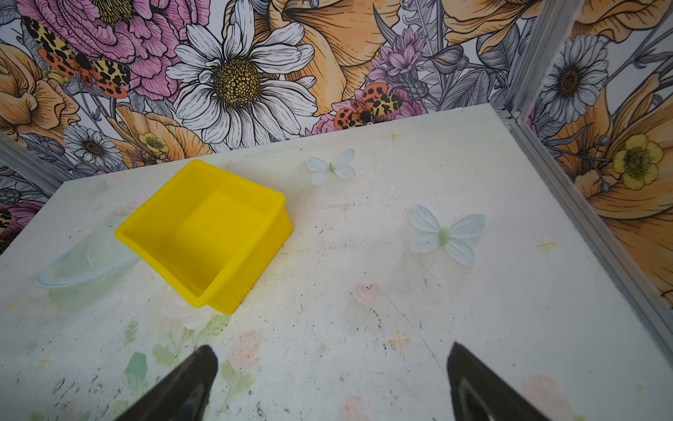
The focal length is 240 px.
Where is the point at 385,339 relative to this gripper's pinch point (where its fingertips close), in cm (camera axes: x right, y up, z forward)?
(6.9, -8.3, 19.3)

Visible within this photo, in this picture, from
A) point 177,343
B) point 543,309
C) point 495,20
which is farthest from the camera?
point 495,20

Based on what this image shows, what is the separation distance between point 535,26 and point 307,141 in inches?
17.89

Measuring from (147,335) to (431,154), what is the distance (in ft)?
1.80

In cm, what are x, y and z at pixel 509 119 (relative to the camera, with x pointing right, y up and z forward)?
(36.2, 19.4, 47.4)

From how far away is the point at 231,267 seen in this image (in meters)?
0.30

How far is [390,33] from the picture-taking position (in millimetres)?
417

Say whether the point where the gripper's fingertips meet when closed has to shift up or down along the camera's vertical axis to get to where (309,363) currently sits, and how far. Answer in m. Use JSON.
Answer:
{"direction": "down", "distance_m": 0.112}

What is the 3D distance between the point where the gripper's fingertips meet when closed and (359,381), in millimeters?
215

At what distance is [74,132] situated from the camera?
57.2 centimetres

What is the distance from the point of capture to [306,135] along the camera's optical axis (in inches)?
22.72

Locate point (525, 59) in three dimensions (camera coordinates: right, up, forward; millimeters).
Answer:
(365, 284, 438)

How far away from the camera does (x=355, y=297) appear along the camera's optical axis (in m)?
0.32

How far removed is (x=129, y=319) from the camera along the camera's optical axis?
37.4 cm

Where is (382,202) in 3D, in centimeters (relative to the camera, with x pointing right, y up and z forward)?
(8.9, 3.0, 40.2)

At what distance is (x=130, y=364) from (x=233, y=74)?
1.619ft

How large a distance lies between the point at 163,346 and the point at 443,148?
0.55 meters

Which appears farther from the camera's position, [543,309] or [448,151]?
[448,151]

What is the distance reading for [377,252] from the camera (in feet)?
1.16

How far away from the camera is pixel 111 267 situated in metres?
0.45

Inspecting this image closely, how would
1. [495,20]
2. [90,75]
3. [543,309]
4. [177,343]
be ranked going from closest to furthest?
[543,309] < [177,343] < [495,20] < [90,75]

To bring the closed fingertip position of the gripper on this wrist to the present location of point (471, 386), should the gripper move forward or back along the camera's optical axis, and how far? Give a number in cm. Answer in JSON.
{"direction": "back", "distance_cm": 1.9}

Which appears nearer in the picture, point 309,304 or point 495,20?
point 309,304

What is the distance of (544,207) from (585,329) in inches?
6.17

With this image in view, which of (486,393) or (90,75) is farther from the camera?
(90,75)

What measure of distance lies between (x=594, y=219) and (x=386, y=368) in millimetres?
397

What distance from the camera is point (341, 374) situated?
10.88 inches
